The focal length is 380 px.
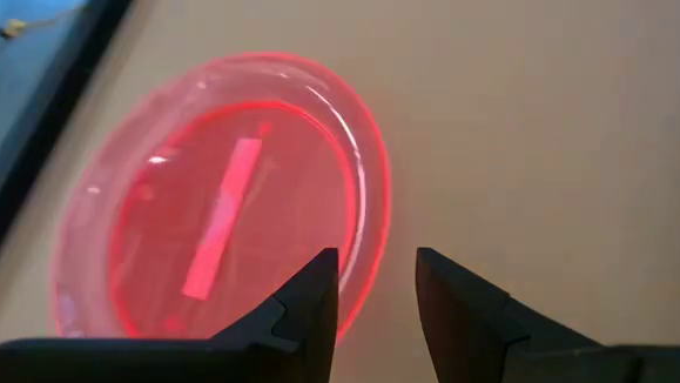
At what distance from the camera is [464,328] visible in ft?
0.24

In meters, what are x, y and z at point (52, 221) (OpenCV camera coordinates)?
(-0.164, 0.017, 0.215)

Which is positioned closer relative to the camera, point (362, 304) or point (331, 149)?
point (362, 304)

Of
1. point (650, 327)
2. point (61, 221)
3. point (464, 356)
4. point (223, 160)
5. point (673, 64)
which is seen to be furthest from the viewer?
point (61, 221)

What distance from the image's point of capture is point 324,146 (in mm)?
168

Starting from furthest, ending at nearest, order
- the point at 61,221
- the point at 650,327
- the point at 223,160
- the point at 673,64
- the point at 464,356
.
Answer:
1. the point at 61,221
2. the point at 223,160
3. the point at 673,64
4. the point at 650,327
5. the point at 464,356

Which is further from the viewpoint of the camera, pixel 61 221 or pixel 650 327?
pixel 61 221

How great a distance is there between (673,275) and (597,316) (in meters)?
0.03

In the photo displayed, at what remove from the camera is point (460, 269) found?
9.0 cm

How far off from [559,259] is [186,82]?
0.20m

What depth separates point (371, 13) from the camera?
0.621ft

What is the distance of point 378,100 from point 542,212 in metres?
0.08

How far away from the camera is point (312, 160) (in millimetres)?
167

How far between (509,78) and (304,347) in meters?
0.14

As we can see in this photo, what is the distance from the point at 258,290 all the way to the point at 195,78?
0.406 ft

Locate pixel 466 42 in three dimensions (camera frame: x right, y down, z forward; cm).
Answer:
(5.5, -6.4, 16.4)

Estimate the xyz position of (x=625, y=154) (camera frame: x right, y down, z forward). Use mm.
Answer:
(96, -12, 126)

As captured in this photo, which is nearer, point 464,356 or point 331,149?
point 464,356

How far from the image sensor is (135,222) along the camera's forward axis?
0.19 m

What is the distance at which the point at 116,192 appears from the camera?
0.20m

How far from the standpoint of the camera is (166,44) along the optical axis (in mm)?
241

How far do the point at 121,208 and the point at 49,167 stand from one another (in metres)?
0.08

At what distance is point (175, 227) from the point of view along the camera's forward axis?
178 mm
